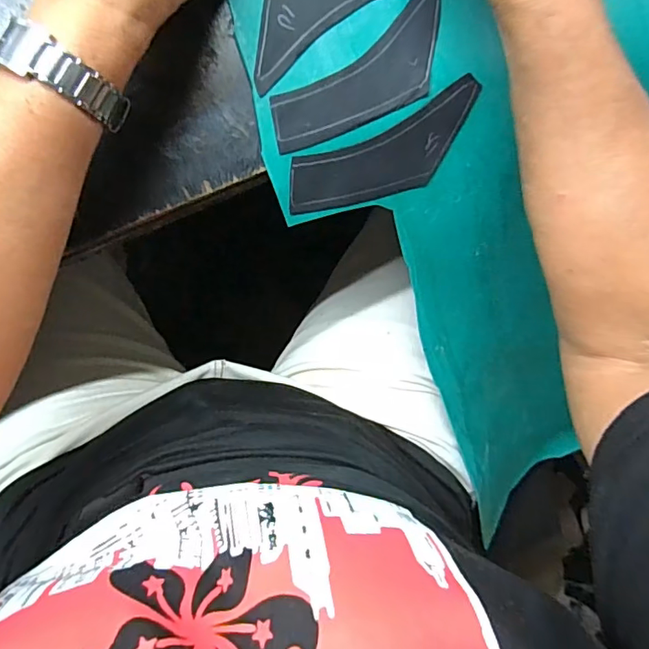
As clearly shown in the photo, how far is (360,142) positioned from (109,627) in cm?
26.5

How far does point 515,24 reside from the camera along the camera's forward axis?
24.0cm

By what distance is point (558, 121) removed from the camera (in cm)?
25.3

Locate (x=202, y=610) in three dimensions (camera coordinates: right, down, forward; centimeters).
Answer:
(-5.0, 11.3, 21.9)

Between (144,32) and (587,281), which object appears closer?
(144,32)

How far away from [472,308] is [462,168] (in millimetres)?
124

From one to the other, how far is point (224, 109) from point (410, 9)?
0.428 feet

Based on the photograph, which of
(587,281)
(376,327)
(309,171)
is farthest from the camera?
(376,327)

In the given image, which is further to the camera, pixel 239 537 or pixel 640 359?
pixel 640 359

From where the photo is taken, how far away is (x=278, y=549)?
0.23 m

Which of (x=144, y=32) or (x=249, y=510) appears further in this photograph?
(x=249, y=510)

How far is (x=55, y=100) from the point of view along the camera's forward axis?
7.64 inches

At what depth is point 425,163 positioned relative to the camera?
32.4 cm

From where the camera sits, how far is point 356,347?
1.516ft

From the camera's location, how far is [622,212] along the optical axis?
9.88 inches

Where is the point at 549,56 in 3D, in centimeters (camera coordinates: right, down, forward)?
(10.9, -13.1, 23.9)

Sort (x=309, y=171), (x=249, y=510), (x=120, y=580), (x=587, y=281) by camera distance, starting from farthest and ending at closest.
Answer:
(x=309, y=171)
(x=587, y=281)
(x=249, y=510)
(x=120, y=580)

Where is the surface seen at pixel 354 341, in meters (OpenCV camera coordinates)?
(0.025, 0.012, 0.463)

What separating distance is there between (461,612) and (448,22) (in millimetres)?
307

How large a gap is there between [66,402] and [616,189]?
417mm

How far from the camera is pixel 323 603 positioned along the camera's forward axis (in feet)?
0.67

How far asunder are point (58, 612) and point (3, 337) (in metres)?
0.11

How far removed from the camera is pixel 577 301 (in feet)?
0.92
